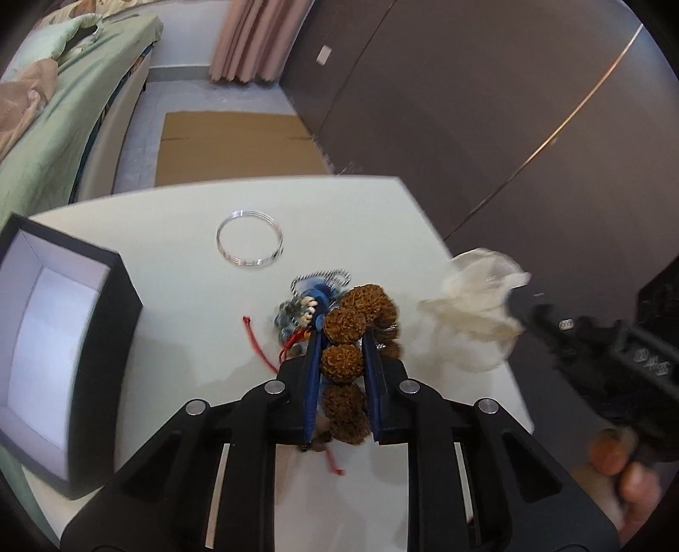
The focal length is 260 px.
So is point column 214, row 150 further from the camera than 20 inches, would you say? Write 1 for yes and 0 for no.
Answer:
1
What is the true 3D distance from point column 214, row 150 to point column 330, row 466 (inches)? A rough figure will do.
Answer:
It comes to 40 inches.
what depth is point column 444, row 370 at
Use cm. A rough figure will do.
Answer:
Depth: 20 centimeters.
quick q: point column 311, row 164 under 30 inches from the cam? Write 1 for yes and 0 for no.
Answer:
0
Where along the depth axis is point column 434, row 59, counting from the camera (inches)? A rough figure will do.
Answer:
Roughly 21 inches.
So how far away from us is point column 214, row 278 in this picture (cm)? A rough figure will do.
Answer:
About 16 centimeters.
